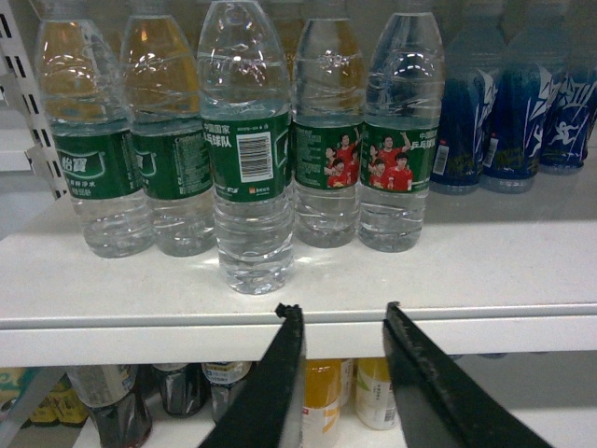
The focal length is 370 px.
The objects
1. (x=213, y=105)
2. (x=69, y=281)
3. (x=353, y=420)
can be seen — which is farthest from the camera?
(x=353, y=420)

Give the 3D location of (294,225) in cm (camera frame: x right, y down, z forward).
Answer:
(-1.1, -0.9, 36.8)

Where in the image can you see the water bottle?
(249, 150)

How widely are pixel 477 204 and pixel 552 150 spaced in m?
0.171

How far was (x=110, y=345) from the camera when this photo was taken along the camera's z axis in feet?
0.897

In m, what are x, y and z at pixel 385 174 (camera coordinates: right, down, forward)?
(0.068, -0.051, 0.313)

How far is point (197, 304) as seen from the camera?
0.289 meters

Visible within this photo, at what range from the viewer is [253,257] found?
0.283 metres

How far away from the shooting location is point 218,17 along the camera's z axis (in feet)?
0.703

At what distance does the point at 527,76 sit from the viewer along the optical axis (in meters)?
0.404

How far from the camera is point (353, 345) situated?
285 millimetres

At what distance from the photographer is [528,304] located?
286 mm

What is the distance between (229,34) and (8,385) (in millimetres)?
520

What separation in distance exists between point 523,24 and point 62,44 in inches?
17.72

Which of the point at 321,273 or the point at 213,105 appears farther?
the point at 321,273

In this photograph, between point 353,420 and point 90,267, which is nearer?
point 90,267

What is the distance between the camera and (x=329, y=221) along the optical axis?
13.68 inches

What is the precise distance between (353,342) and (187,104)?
0.224 meters
